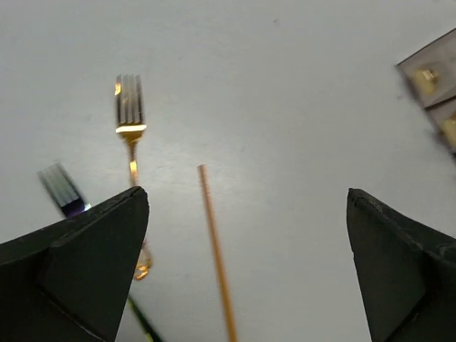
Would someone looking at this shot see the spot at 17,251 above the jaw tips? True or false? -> false
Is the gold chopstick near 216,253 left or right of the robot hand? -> left
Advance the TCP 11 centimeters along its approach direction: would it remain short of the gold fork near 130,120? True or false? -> true
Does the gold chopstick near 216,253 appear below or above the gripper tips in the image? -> below
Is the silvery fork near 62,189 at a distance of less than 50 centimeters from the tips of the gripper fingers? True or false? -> true
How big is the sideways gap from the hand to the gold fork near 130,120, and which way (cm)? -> 13.0 left
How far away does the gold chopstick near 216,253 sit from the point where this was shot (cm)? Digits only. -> 37.9
